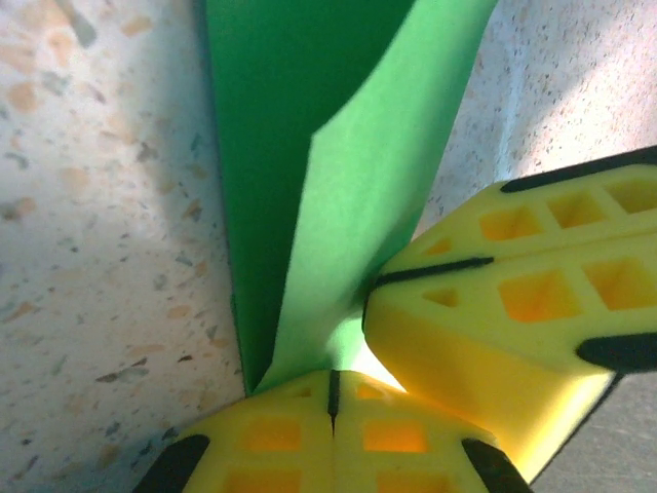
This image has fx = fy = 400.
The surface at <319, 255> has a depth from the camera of 0.06 metres.
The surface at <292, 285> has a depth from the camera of 0.06 metres.
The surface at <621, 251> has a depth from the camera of 0.06 metres.
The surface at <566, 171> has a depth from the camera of 0.08 metres.
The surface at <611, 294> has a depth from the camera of 0.06 metres.
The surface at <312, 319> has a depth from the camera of 0.07 metres.
